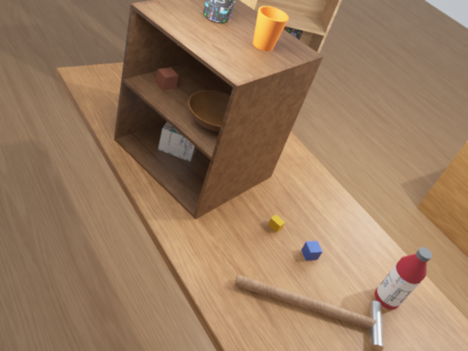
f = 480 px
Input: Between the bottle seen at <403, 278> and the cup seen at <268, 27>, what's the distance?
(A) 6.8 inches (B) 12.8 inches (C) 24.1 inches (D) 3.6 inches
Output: C
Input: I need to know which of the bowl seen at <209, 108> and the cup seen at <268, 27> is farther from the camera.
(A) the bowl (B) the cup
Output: A
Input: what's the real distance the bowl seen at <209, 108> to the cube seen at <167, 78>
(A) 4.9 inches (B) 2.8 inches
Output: A
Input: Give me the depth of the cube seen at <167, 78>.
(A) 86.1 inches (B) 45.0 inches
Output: B
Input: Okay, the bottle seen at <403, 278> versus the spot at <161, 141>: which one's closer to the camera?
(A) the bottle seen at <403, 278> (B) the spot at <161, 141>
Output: A
